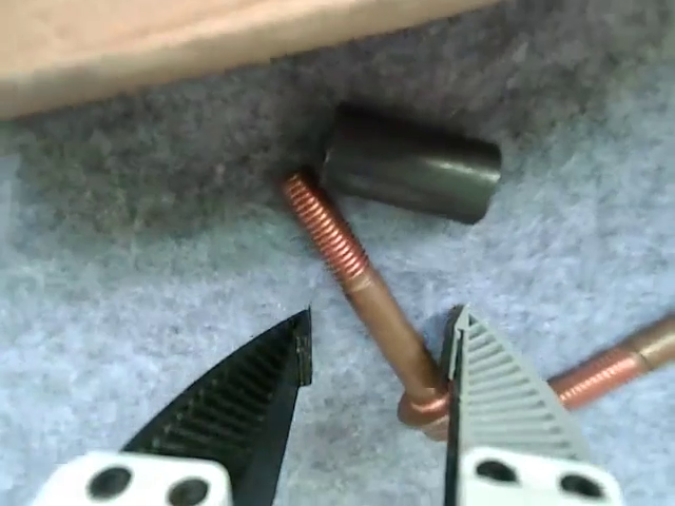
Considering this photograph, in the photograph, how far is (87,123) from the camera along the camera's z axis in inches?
3.75

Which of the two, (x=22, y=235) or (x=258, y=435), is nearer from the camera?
(x=258, y=435)

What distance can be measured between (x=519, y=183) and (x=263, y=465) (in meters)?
0.07

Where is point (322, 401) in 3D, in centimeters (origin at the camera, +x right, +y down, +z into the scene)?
(-0.2, 3.9, 12.2)

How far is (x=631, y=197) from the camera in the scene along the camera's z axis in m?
0.10

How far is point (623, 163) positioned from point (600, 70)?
0.02 m

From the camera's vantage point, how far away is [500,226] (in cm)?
10.2

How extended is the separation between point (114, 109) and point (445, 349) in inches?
3.39

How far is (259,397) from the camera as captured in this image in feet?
0.31

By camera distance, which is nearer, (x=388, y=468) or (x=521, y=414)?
(x=521, y=414)

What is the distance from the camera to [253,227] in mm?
103

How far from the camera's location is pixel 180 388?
0.12 meters

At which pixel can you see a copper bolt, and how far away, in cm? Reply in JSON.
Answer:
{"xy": [364, 286], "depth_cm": 10.1}

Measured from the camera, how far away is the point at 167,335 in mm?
115

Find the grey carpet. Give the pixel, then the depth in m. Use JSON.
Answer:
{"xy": [128, 317], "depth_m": 0.113}

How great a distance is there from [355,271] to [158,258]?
4.4cm

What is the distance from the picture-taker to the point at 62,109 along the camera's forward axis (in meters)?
0.09

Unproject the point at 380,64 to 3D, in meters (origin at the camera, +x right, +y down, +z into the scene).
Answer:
(0.009, -0.034, 0.088)

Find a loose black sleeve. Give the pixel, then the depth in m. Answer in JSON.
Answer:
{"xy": [411, 174], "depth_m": 0.082}

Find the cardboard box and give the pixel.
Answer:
(159, 43)
